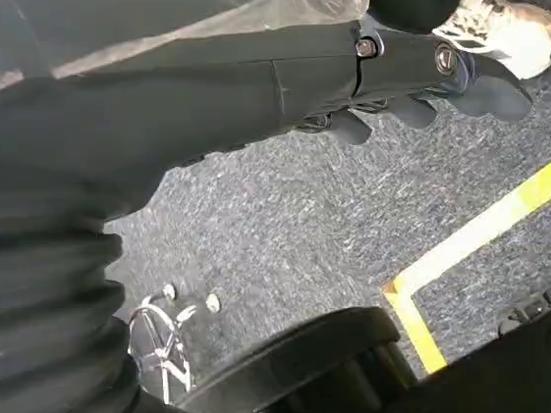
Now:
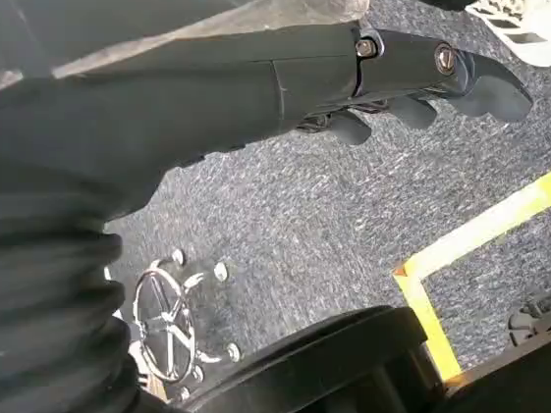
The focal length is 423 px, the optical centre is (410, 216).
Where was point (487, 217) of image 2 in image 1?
[470, 229]
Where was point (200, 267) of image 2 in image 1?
[193, 300]
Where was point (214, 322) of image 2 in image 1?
[209, 354]
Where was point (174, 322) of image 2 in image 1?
[168, 357]
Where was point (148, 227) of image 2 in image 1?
[139, 264]
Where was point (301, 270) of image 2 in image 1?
[292, 295]
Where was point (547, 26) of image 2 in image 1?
[511, 43]
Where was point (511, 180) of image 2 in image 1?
[490, 192]
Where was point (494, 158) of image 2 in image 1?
[472, 171]
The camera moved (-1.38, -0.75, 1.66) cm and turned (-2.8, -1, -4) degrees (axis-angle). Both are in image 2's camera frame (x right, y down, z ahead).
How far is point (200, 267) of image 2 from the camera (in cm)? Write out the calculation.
In image 1: (193, 300)
Lens distortion: small
Corrected for the turn = (193, 300) rotated by (2.8, 1, 4) degrees = (199, 263)
Disparity in y = 263 - 267 = -4 px, too small to triangulate
Estimated depth: about 109.0 cm
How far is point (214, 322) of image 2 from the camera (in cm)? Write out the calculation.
In image 1: (209, 354)
Lens distortion: small
Corrected for the turn = (209, 354) rotated by (2.8, 1, 4) degrees = (212, 317)
Disparity in y = 317 - 322 = -5 px, too small to triangulate
Estimated depth: about 106.5 cm
